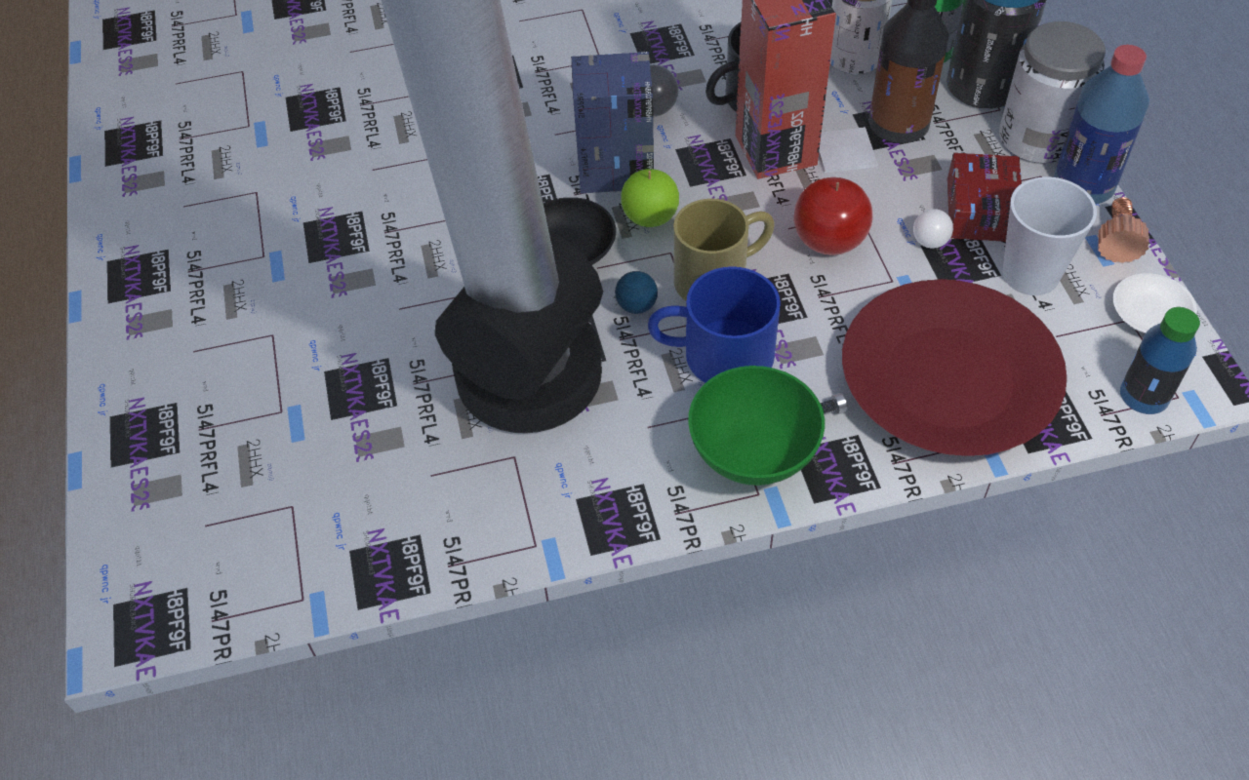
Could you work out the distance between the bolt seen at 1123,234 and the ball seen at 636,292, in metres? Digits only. 0.49
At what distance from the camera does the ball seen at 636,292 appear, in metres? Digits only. 1.28
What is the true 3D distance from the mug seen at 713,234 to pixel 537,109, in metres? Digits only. 0.30
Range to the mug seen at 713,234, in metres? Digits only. 1.33
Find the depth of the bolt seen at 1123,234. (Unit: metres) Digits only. 1.30
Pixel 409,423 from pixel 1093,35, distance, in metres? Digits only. 0.80
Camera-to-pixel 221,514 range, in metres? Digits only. 1.19
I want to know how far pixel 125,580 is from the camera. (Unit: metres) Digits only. 1.15
